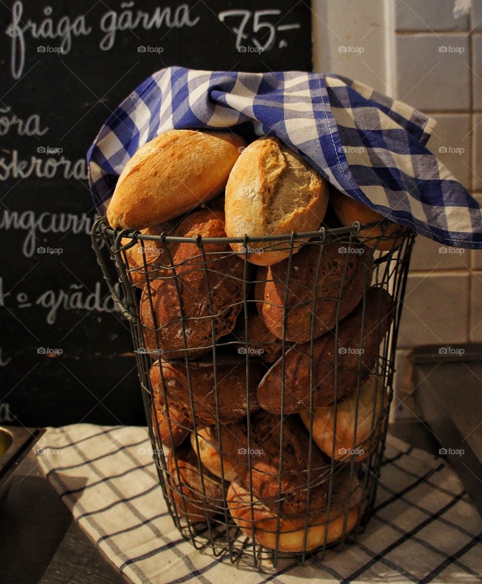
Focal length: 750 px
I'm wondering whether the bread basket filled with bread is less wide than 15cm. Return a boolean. False
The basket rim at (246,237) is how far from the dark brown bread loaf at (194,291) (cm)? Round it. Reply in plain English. It's about 9cm.
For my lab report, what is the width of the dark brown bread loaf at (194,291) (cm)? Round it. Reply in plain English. Close to 8cm.
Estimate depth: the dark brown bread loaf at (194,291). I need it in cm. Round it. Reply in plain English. 69cm.
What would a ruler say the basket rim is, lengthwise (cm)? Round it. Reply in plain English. around 27cm
